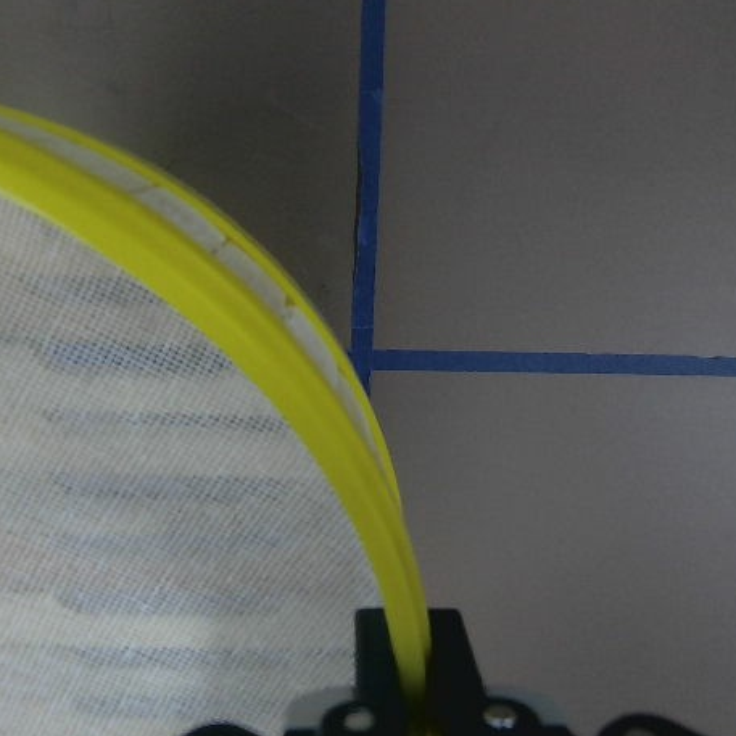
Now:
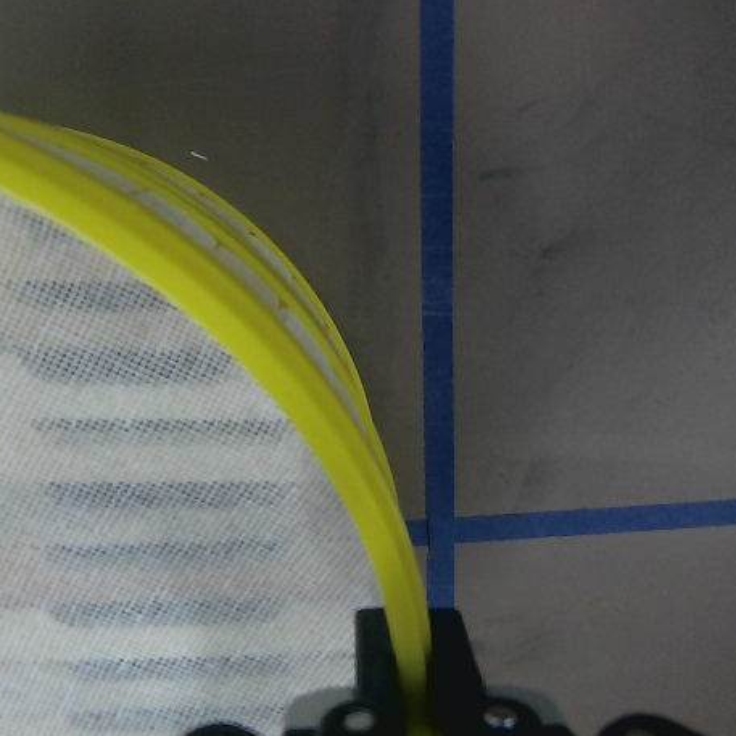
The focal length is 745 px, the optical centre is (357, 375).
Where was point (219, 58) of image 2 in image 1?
out of view
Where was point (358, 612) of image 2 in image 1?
moved
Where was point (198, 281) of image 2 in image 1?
moved
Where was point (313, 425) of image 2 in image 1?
moved
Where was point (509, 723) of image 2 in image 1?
on the gripper
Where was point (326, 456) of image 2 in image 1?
moved
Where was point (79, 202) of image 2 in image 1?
moved
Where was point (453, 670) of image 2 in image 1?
on the gripper
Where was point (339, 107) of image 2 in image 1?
out of view
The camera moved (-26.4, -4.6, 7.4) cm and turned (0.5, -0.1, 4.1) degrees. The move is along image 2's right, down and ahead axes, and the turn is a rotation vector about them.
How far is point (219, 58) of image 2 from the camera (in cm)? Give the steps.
In image 1: out of view, so can't triangulate
Depth ≈ 21.6 cm
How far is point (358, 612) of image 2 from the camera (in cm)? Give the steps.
In image 1: it moved, so can't triangulate
Depth ≈ 15.6 cm
